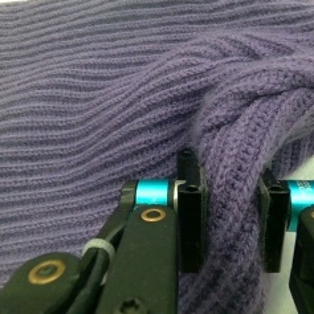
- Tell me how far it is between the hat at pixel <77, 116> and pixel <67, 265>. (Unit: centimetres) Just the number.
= 6.8
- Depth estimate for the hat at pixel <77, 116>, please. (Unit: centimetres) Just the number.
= 11.5
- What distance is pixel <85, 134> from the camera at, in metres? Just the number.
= 0.109
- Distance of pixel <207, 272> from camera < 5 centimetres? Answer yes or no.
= No
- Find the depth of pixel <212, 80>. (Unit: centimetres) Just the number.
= 9.3
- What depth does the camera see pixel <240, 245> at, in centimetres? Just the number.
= 7.7
